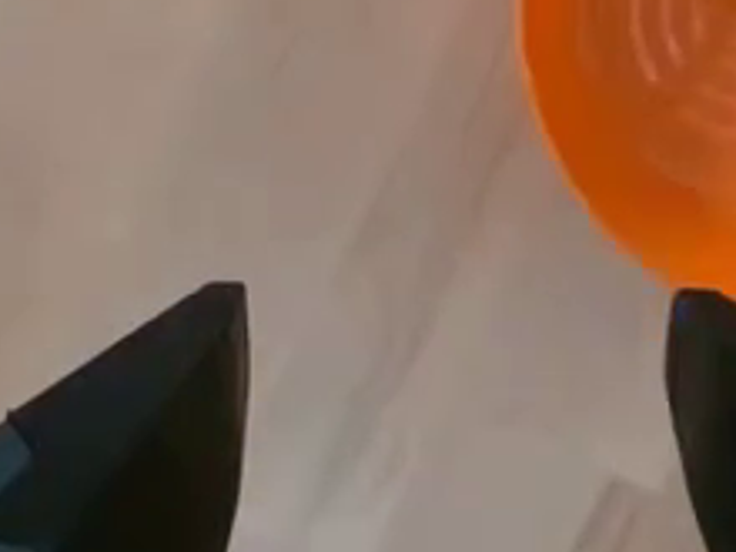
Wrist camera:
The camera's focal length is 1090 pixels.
Q: From where this photo was taken, how far away is pixel <573, 296>? Answer in metres.
A: 0.24
Q: dist pixel <386, 470> to pixel <573, 296>? Answer in metres.
A: 0.06
Q: Can you estimate how far pixel <543, 403> is from pixel <570, 282>? Answer in metres.
A: 0.03
Q: Distance of pixel <433, 416> from the lens? Answer in metres.
A: 0.25
Q: Need depth of pixel <168, 239> from the camera. Answer in metres.
A: 0.24
